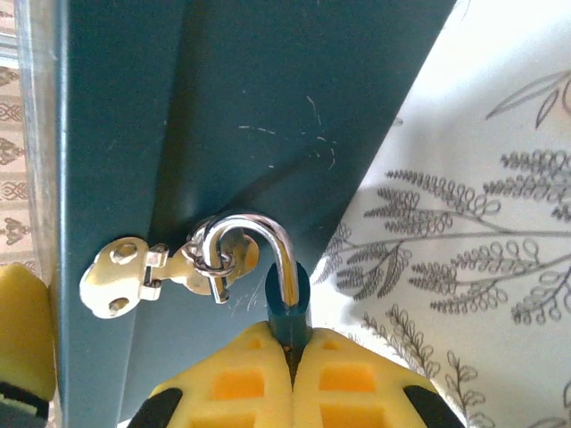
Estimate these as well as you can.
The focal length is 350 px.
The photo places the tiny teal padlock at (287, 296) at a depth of 0.081 metres.
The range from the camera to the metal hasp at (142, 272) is 0.076 metres.
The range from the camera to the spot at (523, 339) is 0.070 metres.
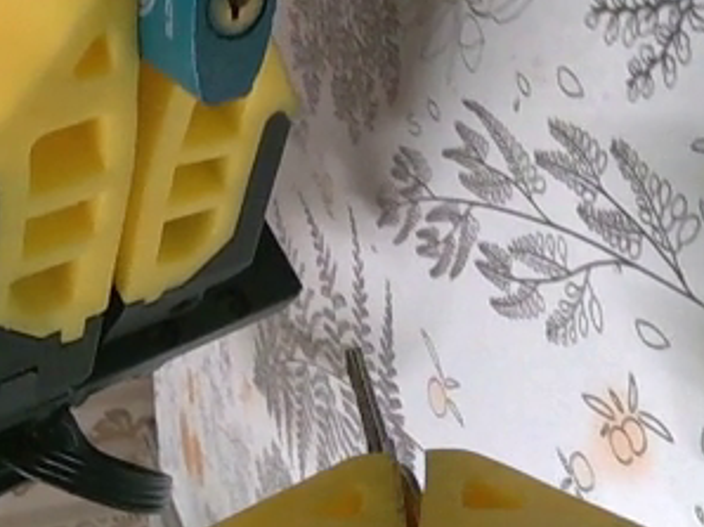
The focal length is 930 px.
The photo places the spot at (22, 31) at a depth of 0.106 metres.
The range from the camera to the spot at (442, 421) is 0.189 metres.
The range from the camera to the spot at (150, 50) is 0.109 metres.
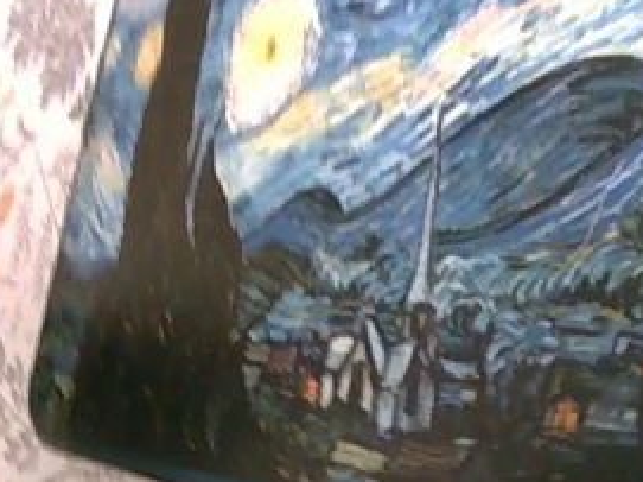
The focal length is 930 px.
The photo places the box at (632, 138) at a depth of 0.078 metres.
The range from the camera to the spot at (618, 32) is 0.082 metres.
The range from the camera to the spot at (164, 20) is 0.163 metres.
